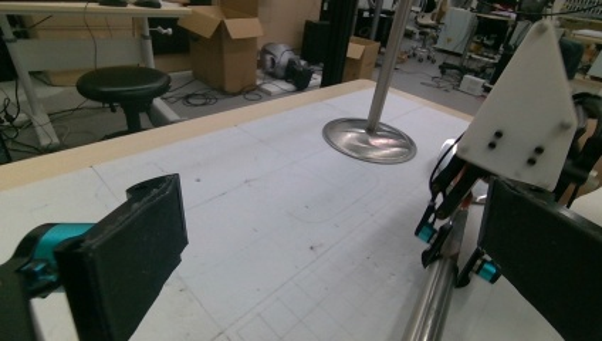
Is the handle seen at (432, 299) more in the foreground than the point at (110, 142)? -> Yes.
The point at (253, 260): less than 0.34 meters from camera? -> Yes.
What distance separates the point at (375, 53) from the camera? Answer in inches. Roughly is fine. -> It's 115 inches away.
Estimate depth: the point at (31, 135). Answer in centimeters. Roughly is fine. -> About 149 centimeters from the camera.
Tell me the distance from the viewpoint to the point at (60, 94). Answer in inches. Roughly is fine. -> The point at (60, 94) sits about 74 inches away.
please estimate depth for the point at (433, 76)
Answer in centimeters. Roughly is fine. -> Estimated at 374 centimeters.
